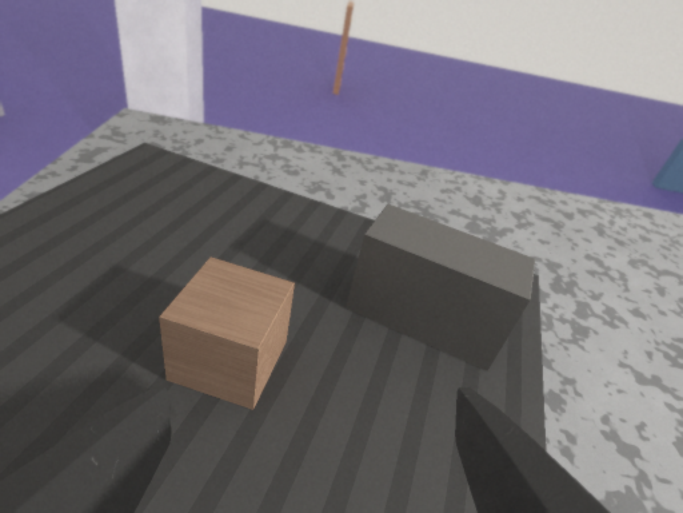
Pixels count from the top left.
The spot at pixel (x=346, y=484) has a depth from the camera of 17.3 centimetres.
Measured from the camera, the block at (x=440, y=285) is 21.4 centimetres away.
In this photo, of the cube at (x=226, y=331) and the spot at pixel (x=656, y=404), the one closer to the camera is the cube at (x=226, y=331).
